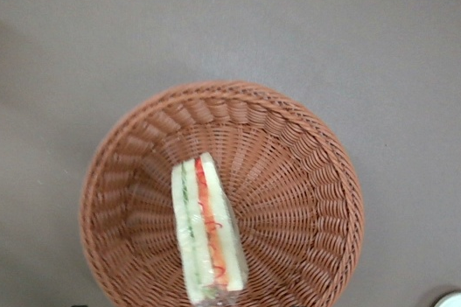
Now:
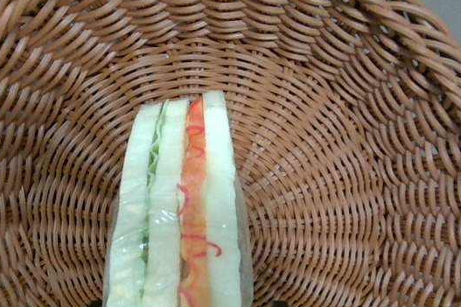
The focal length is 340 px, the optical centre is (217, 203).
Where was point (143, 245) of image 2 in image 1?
[190, 230]
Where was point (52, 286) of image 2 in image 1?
[148, 267]
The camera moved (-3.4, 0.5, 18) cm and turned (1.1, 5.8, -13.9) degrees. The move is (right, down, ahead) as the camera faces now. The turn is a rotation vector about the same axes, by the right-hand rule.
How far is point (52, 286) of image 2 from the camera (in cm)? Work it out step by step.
Same point in image 1: (148, 267)
Lens distortion: small
Corrected for the turn = (148, 267) rotated by (-1.1, -5.8, 13.9) degrees = (97, 252)
Parallax in x = 97 - 52 = 45 px
Pixels from centre = 97 - 217 = -120 px
Depth = (focal length · move right - pixels from centre · move ahead) / parallax = (340 · (-3.4) - (-120) · 18) / 45 = (-1156 - (-2160)) / 45 = 1004 / 45 = 22.3 cm
